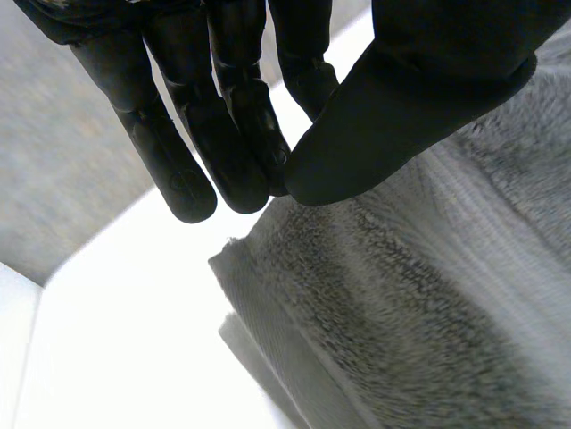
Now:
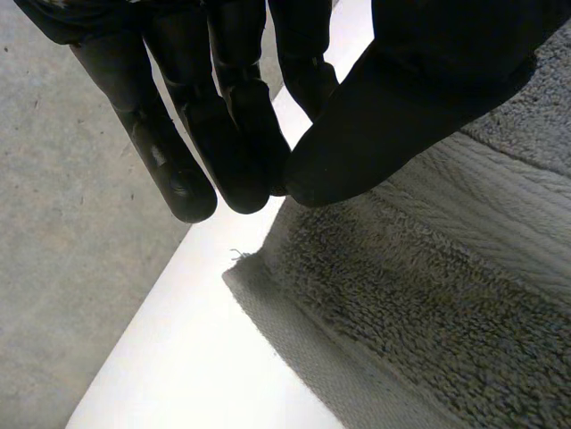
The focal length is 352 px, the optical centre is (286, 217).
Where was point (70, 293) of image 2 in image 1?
[85, 173]
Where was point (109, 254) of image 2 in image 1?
[123, 152]
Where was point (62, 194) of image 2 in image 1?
[101, 92]
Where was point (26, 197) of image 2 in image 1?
[72, 85]
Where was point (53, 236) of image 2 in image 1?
[84, 123]
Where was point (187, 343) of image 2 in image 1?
[169, 234]
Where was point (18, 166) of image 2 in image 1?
[72, 58]
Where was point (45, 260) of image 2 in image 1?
[73, 140]
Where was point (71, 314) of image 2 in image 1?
[81, 189]
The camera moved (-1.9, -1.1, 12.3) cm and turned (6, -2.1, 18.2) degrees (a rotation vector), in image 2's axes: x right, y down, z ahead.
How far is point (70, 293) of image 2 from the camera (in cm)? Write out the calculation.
Match in image 1: (85, 173)
Lens distortion: small
Corrected for the turn = (85, 173) rotated by (-6, 2.1, -18.2) degrees = (103, 272)
Shift in x = 103 - 70 = 33 px
Pixels from centre = 103 - 286 = -183 px
Depth = (focal length * move right - pixels from centre * move ahead) / shift = (352 * (-1.9) - (-183) * 12.3) / 33 = (-668.8 - (-2250.9)) / 33 = 1582.1 / 33 = 47.9 cm
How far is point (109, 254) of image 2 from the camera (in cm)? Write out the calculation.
Match in image 1: (123, 152)
Lens distortion: small
Corrected for the turn = (123, 152) rotated by (-6, 2.1, -18.2) degrees = (133, 240)
Shift in x = 133 - 109 = 24 px
Pixels from centre = 133 - 286 = -153 px
Depth = (focal length * move right - pixels from centre * move ahead) / shift = (352 * (-1.9) - (-153) * 12.3) / 24 = (-668.8 - (-1881.9)) / 24 = 1213.1 / 24 = 50.5 cm
